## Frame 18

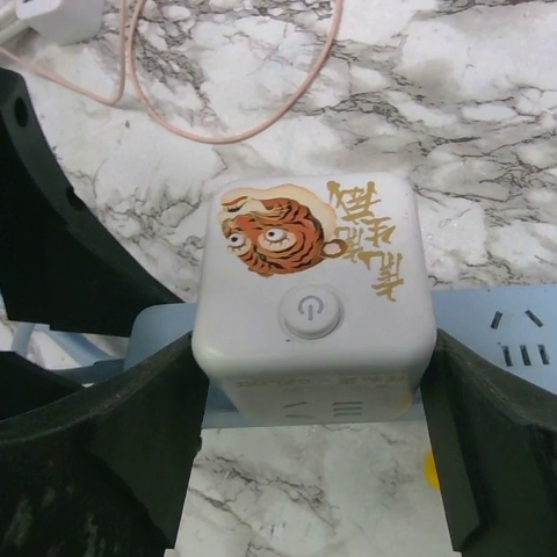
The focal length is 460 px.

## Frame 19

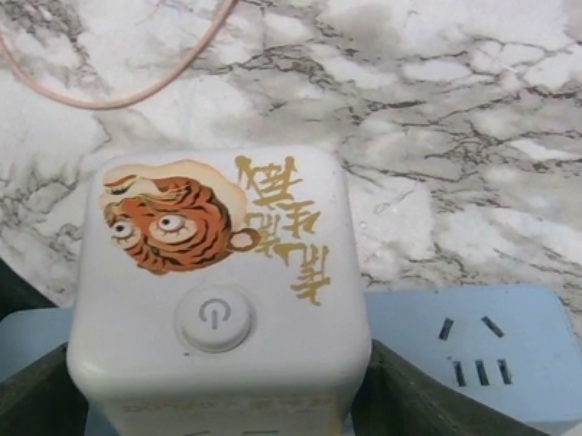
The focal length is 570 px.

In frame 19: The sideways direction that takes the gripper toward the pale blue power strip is right.
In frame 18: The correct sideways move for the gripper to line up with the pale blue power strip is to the right.
